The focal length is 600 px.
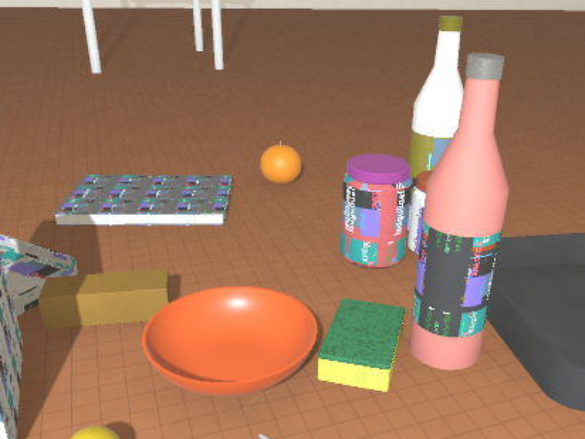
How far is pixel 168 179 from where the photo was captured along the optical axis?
1039 mm

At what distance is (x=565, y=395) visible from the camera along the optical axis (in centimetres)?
53.5

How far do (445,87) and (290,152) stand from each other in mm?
324

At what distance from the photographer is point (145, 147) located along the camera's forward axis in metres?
1.26

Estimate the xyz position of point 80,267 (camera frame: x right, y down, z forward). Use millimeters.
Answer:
(-270, 63, 793)

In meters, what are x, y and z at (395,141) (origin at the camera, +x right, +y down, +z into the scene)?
(0.230, -0.172, 1.328)

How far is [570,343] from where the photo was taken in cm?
62.6

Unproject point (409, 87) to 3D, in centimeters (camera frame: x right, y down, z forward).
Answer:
(36.5, -40.6, 185.7)

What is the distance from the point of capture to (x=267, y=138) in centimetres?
133.3

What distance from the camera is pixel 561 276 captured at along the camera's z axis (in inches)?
30.02

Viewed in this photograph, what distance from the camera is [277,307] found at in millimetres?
649

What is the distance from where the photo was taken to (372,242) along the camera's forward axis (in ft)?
2.51

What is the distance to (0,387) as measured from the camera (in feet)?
1.61
